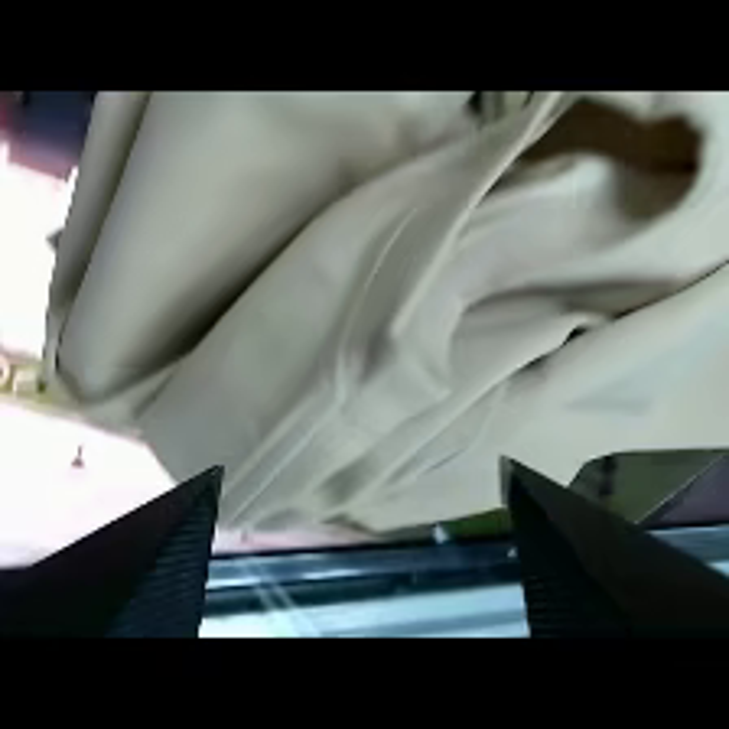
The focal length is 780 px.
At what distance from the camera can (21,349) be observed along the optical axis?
0.310m

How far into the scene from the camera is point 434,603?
1.328 feet

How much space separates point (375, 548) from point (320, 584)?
0.108 feet

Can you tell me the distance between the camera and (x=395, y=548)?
1.284ft

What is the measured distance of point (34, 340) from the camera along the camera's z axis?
12.19 inches

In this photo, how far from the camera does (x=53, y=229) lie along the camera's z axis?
0.307m

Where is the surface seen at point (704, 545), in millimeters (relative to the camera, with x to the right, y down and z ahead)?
(224, 104, 481)

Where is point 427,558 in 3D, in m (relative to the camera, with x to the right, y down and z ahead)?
(0.045, 0.093, 0.400)

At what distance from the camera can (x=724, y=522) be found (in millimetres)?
488

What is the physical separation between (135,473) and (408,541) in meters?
0.143

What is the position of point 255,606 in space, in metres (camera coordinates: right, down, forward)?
(-0.039, 0.107, 0.363)

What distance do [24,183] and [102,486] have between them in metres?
0.125

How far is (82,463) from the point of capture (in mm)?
322

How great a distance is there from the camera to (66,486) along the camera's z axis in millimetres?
322

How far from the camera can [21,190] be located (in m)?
0.301

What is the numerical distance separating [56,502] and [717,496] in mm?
383

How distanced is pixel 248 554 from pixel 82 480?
8.3 cm

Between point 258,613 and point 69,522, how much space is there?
3.84 inches
